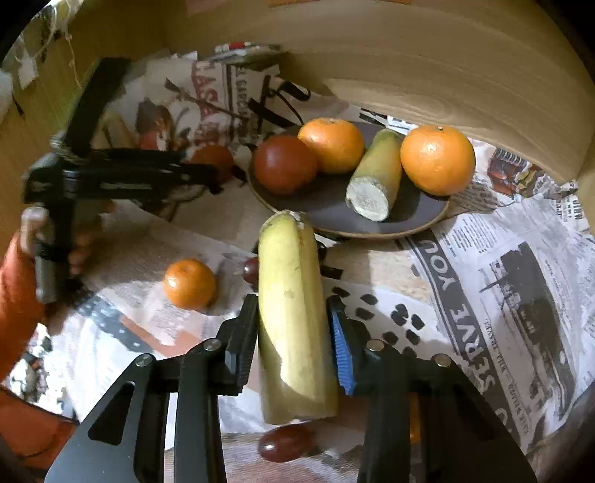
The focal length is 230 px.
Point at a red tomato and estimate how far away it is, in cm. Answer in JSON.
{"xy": [284, 163], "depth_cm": 15.8}
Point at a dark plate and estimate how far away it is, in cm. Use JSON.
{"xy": [334, 207], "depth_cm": 17.7}
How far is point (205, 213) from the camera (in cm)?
20.4
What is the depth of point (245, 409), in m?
0.099
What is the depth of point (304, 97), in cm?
25.6
